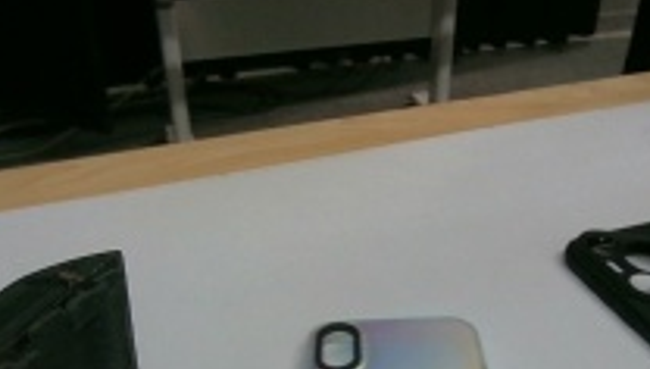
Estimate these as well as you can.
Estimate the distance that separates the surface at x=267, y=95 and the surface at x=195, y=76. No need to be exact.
Approximately 0.2 meters

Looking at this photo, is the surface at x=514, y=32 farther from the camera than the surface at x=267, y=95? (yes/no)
Yes

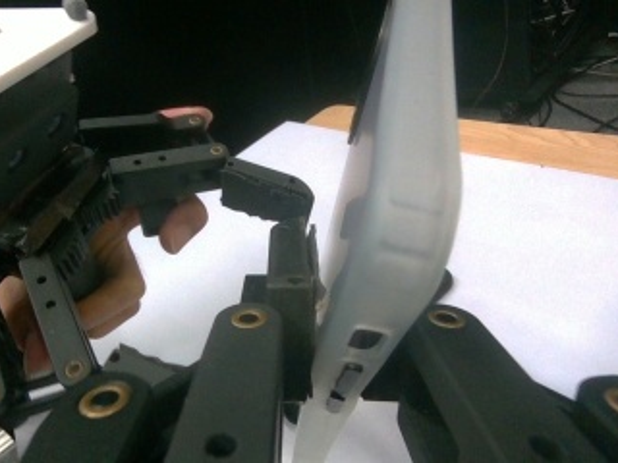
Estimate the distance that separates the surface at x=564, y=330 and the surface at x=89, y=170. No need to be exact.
Approximately 0.3 meters

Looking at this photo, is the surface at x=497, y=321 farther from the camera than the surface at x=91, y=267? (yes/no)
Yes

